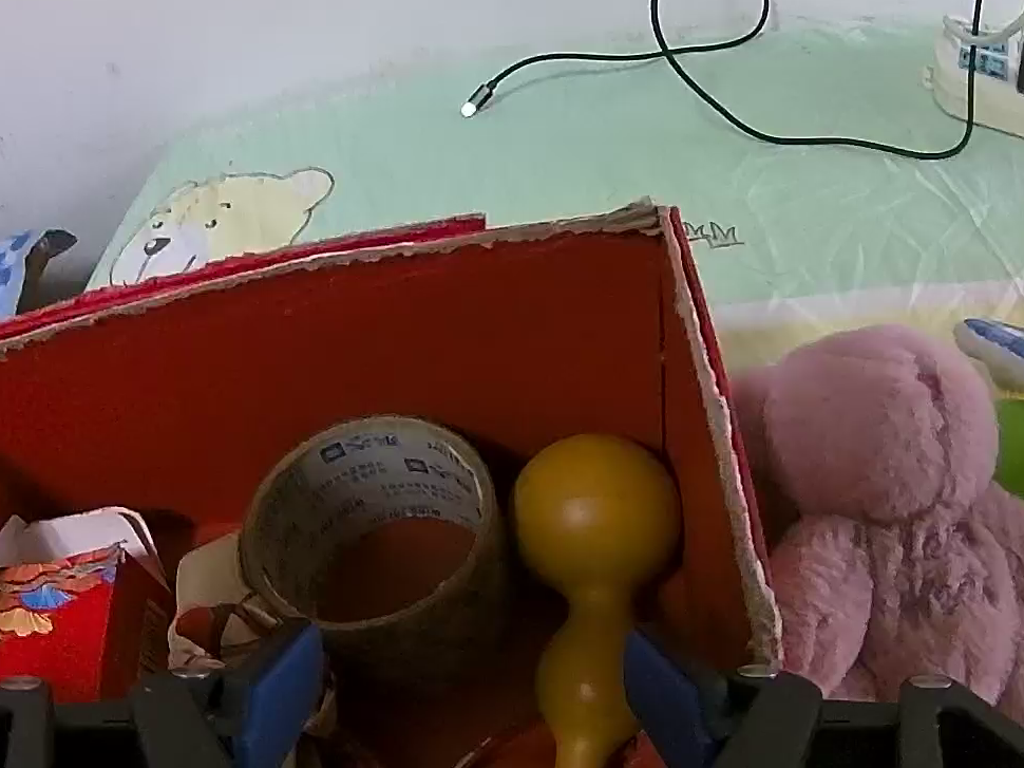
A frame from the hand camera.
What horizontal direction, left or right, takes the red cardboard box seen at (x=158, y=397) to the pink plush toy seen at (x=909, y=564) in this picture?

right

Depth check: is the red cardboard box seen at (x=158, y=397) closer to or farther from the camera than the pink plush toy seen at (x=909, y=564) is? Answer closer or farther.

farther

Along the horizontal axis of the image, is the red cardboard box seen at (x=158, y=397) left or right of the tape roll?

left

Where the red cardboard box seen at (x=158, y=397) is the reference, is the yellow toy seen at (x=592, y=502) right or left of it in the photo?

right

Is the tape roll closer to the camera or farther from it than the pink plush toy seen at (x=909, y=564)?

farther

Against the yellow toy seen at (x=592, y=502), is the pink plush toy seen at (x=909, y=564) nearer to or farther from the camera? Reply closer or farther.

closer

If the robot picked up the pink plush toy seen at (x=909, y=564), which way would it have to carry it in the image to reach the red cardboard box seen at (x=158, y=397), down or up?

up

